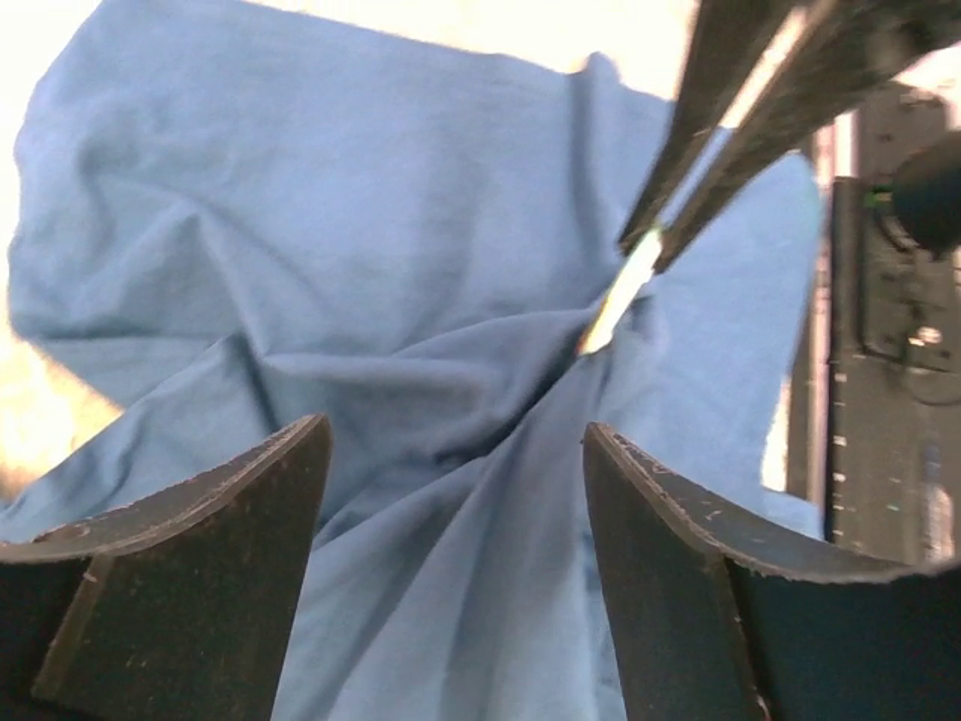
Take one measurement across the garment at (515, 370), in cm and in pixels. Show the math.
True span ~ 36.2 cm
Edge pixels: (49, 352), (779, 381)
Span in the image = sqrt((779 - 49)**2 + (381 - 352)**2) = 731 px
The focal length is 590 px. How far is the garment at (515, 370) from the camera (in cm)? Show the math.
Depth = focal length * true span / span in the image = 590 * 36.2 / 731 = 29.2 cm
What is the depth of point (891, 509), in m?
0.326
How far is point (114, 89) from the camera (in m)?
0.284
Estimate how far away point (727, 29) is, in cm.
10.9
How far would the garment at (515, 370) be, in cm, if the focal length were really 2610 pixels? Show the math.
Depth = focal length * true span / span in the image = 2610 * 36.2 / 731 = 129.3 cm
